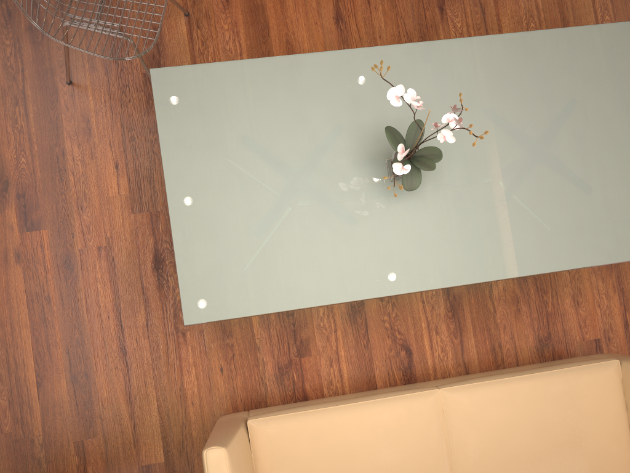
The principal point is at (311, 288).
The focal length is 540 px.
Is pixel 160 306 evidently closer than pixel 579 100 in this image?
No

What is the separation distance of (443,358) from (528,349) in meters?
0.42

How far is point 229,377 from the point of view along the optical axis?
2460mm

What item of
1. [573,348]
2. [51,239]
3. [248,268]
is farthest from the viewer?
[573,348]

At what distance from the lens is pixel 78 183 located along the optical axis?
8.06 feet

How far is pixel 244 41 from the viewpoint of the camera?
2568 millimetres

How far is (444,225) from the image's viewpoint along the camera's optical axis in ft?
6.61

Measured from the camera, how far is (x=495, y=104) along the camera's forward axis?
6.77ft

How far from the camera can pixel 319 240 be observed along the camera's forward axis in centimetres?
197

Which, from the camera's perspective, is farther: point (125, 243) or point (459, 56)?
point (125, 243)

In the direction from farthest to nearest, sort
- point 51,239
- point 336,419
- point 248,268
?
1. point 51,239
2. point 336,419
3. point 248,268

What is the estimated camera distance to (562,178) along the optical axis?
6.78 feet

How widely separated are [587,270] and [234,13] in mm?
2096

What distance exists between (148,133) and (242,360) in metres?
1.13

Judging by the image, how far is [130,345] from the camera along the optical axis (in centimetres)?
243

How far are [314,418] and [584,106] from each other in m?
1.59

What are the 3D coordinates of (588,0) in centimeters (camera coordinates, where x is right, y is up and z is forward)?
(140, 145, 274)

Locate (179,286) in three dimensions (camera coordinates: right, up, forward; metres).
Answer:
(-0.46, 0.01, 1.91)

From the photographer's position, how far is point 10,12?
2.48 metres

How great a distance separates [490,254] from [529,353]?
0.81m

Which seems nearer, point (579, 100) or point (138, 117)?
point (579, 100)

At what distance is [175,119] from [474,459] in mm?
1704

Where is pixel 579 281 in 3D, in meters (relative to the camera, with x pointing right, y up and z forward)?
(1.30, 0.04, 2.64)
